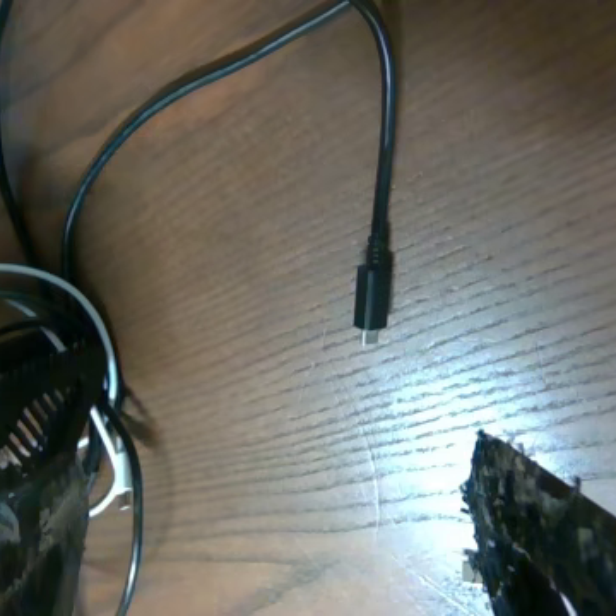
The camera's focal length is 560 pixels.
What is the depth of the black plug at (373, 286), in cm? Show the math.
Real size ≈ 3.8 cm
Endpoints: (370, 343), (377, 237)
Size in pixels = √((377 − 370)² + (343 − 237)²) = 106 px
Distance = focal length × real size ÷ size in pixels = 560 × 3.8 ÷ 106 = 20.1 cm
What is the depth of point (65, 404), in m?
0.226
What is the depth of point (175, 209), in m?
0.214
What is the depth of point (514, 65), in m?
0.156
